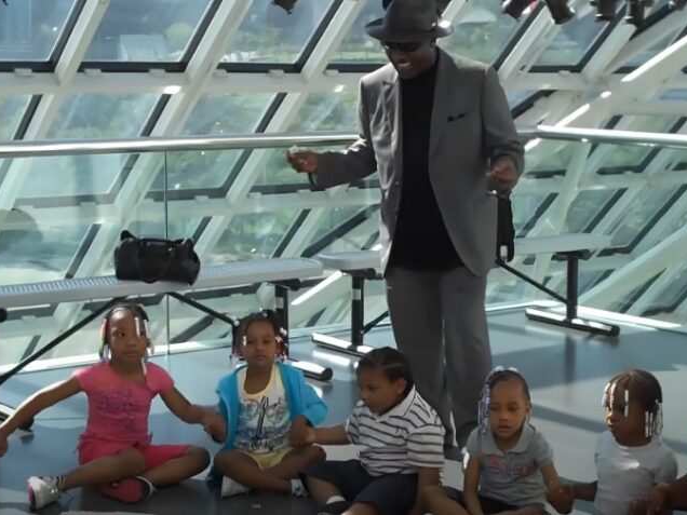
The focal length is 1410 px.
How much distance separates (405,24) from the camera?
15.7 ft

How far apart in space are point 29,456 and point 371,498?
1500 millimetres

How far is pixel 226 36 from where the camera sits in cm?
1162

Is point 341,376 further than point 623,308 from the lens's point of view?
No

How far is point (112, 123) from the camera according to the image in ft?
41.6

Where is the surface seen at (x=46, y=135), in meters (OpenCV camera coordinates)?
(-2.52, -1.04, 12.02)

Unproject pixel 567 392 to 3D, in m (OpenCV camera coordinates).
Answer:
(0.98, 0.59, 6.13)

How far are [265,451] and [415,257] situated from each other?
88cm

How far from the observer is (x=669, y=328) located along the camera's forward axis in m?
7.47

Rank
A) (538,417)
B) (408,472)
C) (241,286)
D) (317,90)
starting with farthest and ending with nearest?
1. (317,90)
2. (241,286)
3. (538,417)
4. (408,472)

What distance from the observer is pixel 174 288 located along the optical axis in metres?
6.27

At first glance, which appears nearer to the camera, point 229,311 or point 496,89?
point 496,89

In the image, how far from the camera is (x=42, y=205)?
6.57m

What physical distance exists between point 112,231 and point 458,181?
2.34 m

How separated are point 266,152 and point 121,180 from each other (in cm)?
85

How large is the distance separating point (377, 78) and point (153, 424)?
1676mm

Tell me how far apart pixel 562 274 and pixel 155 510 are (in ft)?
12.6

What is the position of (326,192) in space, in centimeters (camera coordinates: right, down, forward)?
(-9, -36, 773)

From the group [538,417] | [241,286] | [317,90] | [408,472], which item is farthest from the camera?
[317,90]

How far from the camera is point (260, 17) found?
39.4 feet

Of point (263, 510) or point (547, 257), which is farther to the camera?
point (547, 257)

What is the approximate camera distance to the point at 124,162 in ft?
22.2

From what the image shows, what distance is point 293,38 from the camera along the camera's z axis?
12.5 metres
